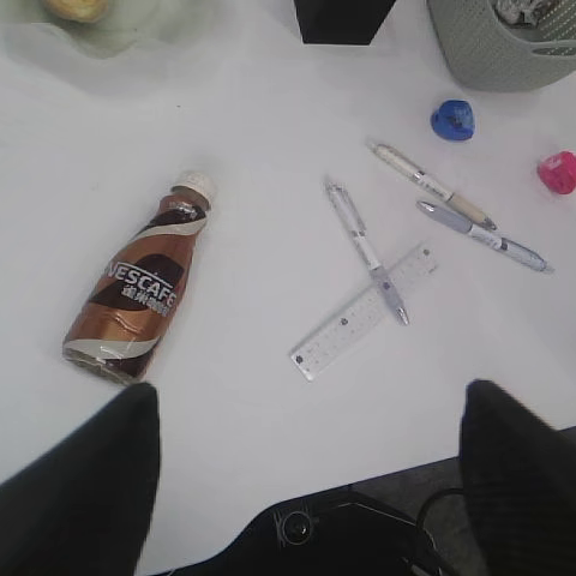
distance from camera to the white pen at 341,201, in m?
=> 0.520
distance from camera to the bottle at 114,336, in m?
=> 0.384
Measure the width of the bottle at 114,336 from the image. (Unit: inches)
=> 2.1
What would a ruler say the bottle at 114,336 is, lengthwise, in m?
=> 0.166
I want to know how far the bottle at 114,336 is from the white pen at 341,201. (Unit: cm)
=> 23.2
